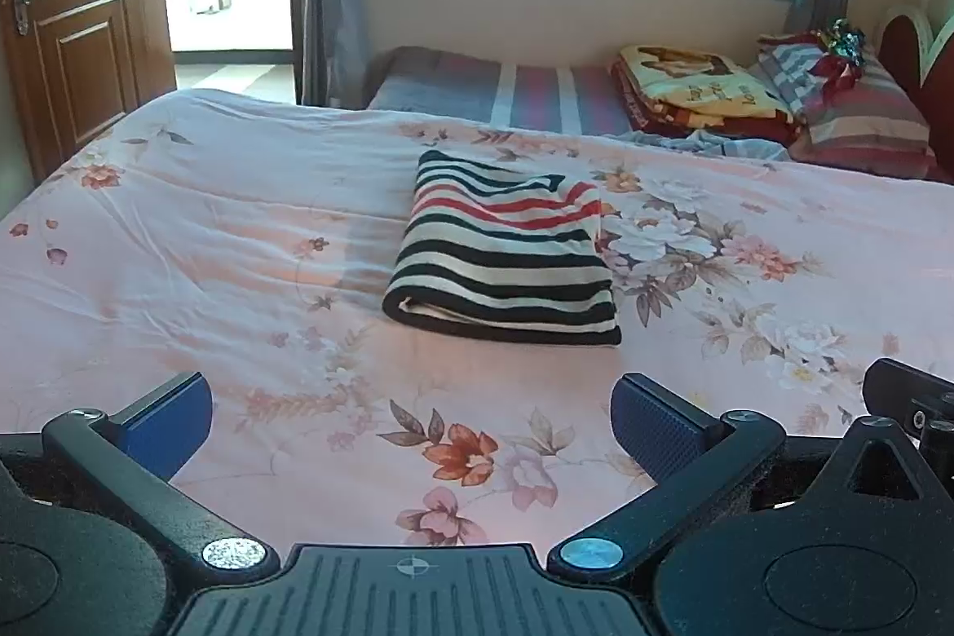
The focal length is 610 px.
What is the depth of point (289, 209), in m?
0.726
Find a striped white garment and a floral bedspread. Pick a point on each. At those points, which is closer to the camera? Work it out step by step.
Striped white garment: pixel (496, 253), depth ≈ 59.7 cm
Floral bedspread: pixel (225, 236), depth ≈ 66.6 cm
Depths: 59.7 < 66.6
Closer: striped white garment
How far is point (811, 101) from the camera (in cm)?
151.8
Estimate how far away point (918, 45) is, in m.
1.566
